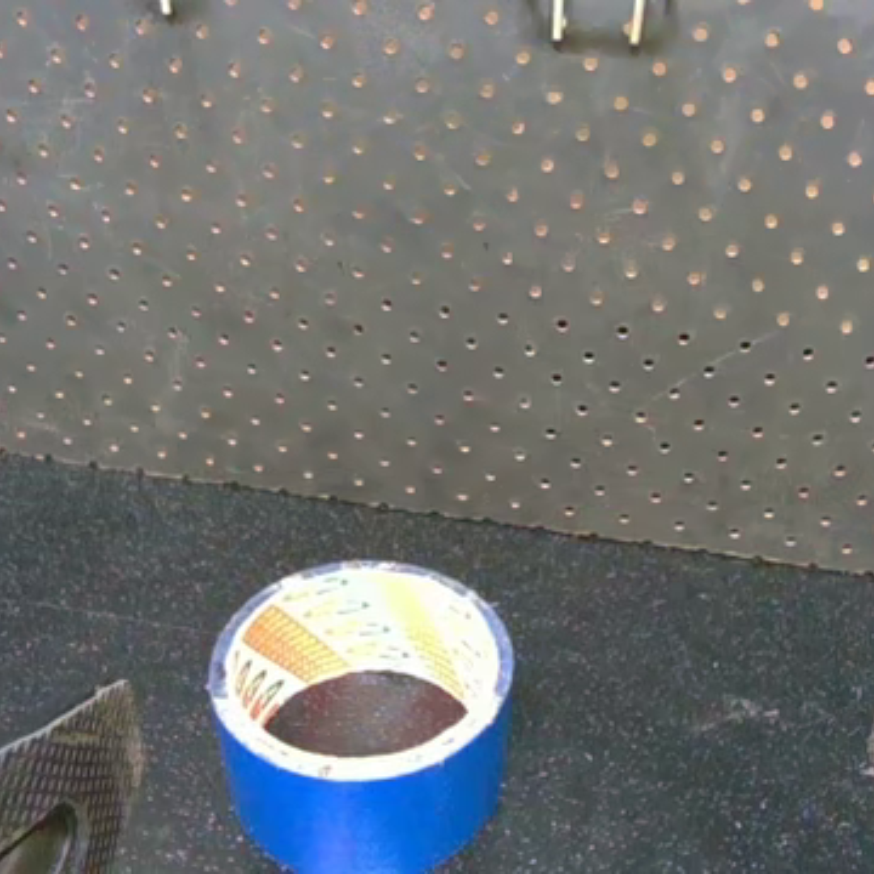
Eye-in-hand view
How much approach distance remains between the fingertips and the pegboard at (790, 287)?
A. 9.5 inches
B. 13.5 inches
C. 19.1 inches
A
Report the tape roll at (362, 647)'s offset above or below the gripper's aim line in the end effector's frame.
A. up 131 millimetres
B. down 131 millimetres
B
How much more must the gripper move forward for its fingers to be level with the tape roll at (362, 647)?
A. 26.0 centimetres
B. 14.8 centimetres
B
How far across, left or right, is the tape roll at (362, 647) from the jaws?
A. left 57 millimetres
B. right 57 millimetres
A
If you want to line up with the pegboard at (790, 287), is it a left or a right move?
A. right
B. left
A
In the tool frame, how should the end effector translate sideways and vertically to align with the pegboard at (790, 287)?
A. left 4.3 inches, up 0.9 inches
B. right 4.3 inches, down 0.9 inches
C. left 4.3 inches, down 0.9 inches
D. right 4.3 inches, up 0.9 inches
B
